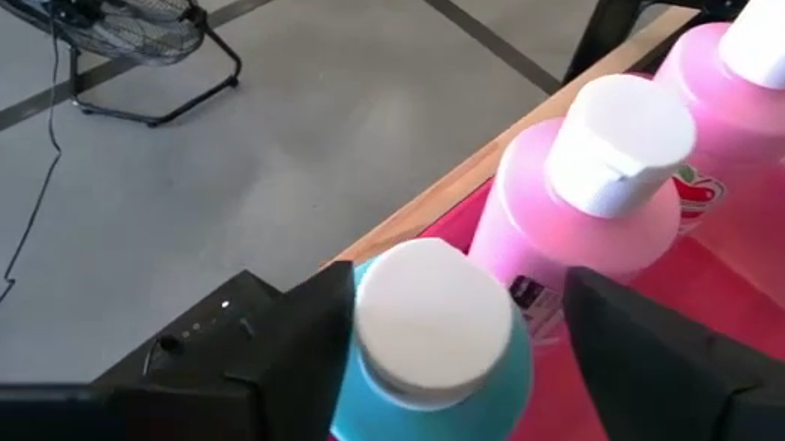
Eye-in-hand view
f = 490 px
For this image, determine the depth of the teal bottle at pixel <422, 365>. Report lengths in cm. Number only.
7.6
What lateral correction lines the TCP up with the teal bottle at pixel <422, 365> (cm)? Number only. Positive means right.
-0.9
